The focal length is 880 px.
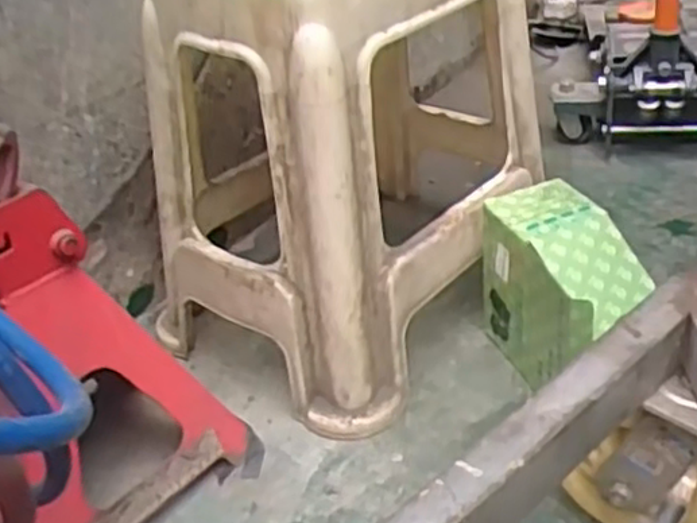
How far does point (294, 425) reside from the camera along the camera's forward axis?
93.4 centimetres

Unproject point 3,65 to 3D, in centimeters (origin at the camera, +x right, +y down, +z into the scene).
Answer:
(-34.3, -19.6, 89.6)

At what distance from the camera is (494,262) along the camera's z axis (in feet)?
3.08

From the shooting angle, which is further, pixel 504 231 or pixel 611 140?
pixel 611 140

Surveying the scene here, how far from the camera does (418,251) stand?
898 millimetres

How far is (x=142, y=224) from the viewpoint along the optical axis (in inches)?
42.05

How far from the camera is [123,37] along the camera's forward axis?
1008 millimetres

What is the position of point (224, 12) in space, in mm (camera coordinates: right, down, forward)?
(-112, -225, 798)

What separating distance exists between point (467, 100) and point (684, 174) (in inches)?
21.23

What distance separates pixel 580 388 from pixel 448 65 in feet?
3.84

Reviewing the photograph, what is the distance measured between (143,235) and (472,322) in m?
0.41

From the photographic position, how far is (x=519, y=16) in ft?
3.07

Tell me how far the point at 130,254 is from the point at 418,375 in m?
0.38

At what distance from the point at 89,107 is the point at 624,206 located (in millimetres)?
723

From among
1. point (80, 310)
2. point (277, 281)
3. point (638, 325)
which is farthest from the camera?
point (277, 281)

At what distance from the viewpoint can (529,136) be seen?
1.03 meters

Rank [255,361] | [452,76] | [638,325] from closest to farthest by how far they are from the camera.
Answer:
[638,325]
[255,361]
[452,76]

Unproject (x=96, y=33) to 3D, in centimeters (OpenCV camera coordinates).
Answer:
(-27.6, -25.1, 98.0)

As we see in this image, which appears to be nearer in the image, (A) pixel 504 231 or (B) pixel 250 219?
(A) pixel 504 231

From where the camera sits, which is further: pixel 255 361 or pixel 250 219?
pixel 250 219

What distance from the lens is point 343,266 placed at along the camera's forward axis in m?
0.85

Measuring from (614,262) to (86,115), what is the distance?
0.59m

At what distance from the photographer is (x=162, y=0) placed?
33.58 inches
